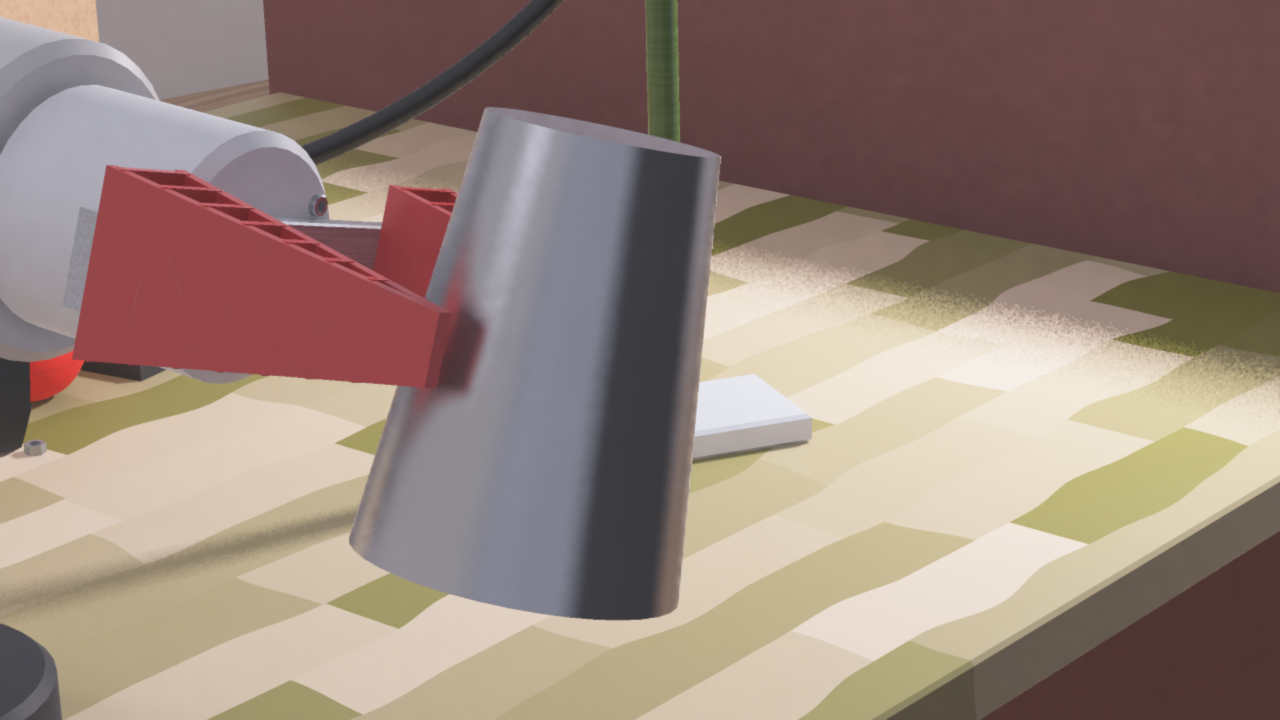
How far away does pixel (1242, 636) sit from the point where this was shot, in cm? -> The depth is 166 cm.
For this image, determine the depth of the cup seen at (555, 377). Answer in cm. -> It's roughly 51 cm from the lens.
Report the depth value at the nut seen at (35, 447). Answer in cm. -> It's about 138 cm away.
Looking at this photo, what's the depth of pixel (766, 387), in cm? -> The camera is 141 cm from pixel (766, 387).
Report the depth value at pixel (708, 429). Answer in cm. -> Roughly 135 cm from the viewpoint.
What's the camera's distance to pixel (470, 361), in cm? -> The camera is 52 cm from pixel (470, 361).
